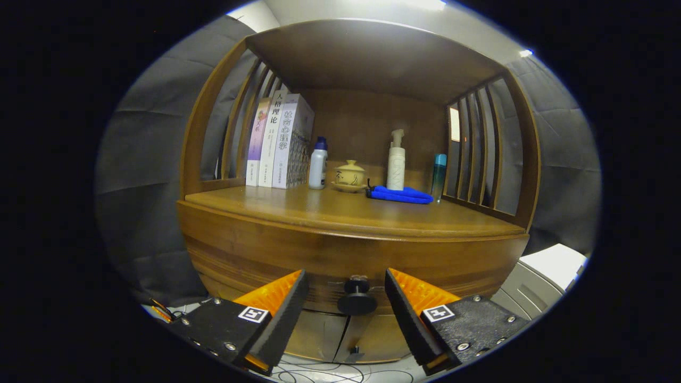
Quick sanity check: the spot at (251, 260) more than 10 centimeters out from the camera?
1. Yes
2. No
1.
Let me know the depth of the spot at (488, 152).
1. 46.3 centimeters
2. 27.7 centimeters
2.
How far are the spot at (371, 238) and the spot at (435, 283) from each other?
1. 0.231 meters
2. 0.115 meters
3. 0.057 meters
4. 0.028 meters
2.
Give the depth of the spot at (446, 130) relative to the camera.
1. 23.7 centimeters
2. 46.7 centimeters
2.
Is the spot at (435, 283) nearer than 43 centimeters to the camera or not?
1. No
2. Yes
2.
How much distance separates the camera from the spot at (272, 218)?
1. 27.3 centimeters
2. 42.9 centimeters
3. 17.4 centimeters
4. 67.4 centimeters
3.
